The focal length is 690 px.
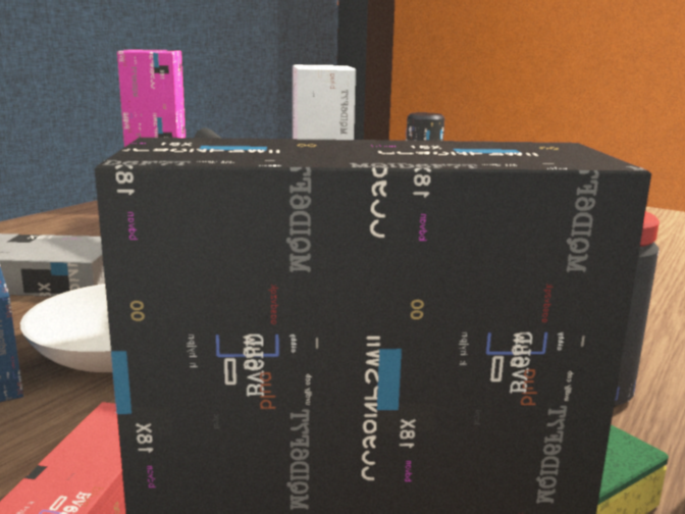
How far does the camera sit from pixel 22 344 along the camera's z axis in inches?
21.62

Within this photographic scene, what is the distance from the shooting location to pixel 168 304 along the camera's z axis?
21.8 cm

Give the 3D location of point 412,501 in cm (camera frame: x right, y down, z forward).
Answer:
(2.5, 8.7, 24.7)

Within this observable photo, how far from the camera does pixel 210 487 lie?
0.787 ft

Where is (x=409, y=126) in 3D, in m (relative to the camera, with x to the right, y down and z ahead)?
(0.094, -0.183, 0.969)

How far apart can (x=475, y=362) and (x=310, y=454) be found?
65 mm

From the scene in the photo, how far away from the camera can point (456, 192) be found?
212 millimetres

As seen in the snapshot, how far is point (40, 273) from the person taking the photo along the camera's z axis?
0.64m

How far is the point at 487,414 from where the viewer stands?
0.780 feet

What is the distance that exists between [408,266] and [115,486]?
202mm

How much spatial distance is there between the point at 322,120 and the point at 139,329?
24.72 inches

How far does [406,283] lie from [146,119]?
2.459 feet

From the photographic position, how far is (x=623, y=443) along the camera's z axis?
0.37m

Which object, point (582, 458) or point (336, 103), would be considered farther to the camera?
point (336, 103)

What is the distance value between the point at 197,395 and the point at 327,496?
60 millimetres

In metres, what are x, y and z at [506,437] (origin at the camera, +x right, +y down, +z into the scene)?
(0.057, 0.063, 0.241)

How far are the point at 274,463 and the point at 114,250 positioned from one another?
0.298 ft

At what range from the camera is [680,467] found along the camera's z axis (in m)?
0.41

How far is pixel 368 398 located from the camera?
0.23 meters
